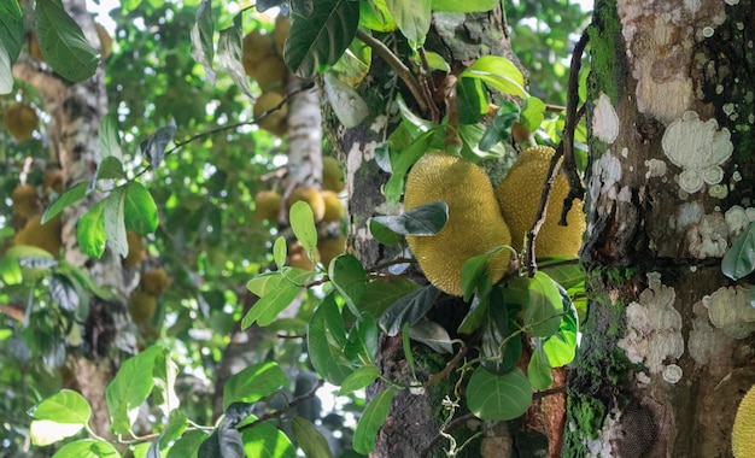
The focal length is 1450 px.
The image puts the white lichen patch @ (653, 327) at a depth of 2.2 m.
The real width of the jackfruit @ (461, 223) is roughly 0.2 m.
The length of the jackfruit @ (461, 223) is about 0.3 m.
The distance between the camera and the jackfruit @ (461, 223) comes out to 2.7 m.
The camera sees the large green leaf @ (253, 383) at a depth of 3.1 m.
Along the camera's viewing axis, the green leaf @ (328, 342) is 2.8 m out.
